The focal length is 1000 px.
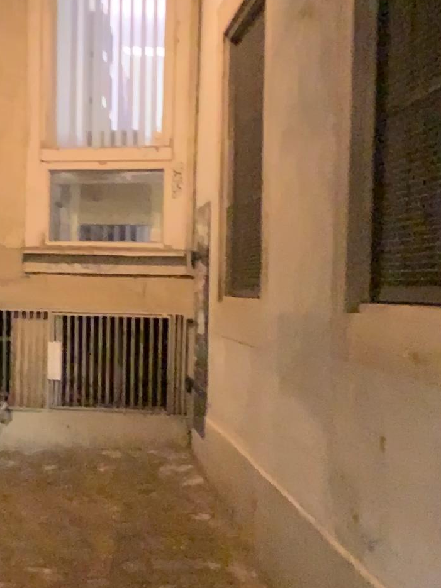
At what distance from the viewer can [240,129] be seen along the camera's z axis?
491 centimetres

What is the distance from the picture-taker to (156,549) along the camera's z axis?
12.6ft

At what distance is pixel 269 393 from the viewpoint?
359cm

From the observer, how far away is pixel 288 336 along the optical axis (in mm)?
3303

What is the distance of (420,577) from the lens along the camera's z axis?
6.64 ft

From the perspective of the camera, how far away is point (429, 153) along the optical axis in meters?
2.23

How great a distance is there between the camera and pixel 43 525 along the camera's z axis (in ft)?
13.4

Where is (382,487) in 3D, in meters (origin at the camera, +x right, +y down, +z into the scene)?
(0.37, 0.45, 2.30)

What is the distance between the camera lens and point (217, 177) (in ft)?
16.2

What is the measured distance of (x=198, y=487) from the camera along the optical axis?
15.4 ft

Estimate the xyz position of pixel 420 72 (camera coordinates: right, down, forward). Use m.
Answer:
(0.46, -0.51, 2.31)

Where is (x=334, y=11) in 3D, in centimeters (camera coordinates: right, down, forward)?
(33, -81, 289)
